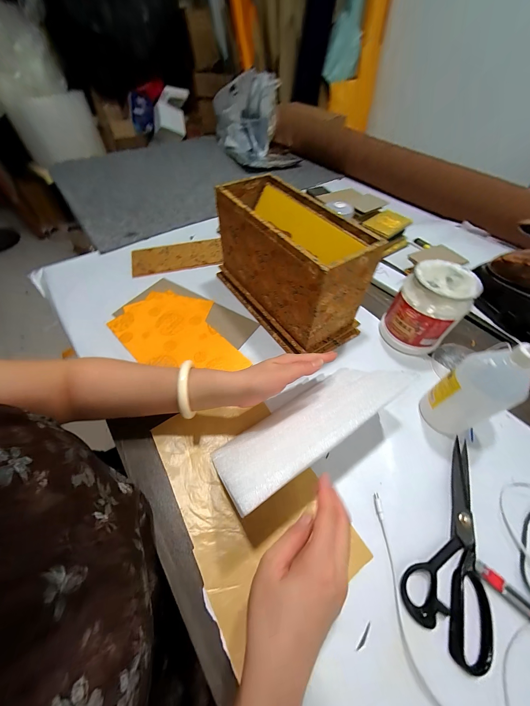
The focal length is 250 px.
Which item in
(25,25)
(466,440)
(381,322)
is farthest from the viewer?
(25,25)

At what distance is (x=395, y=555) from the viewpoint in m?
0.307

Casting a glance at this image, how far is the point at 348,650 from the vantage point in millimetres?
265

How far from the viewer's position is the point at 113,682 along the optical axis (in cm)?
15.9

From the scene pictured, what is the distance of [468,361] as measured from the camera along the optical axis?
1.120ft

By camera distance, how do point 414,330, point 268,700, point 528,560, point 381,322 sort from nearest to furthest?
1. point 268,700
2. point 528,560
3. point 414,330
4. point 381,322

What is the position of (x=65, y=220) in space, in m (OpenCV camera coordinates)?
(-1.512, -1.009, 1.933)

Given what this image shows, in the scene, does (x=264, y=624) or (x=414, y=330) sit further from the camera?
(x=414, y=330)

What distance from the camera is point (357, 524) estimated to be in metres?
0.327

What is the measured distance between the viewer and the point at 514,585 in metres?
0.290

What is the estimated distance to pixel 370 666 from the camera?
0.259 metres

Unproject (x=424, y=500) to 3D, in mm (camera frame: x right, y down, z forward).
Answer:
(216, 200, 345)

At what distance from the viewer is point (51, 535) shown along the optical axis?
188mm

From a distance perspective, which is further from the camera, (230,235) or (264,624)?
(230,235)

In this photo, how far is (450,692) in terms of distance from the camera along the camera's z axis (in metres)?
0.247

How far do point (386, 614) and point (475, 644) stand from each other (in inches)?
3.58

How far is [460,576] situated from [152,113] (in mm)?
2390

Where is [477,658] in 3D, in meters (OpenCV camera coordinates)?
(0.218, 0.312, 0.260)

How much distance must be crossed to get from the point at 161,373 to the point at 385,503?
348 mm

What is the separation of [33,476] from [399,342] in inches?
21.77

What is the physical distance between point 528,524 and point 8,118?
2.498 m

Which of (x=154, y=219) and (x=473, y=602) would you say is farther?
(x=154, y=219)

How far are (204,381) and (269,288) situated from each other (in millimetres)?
216
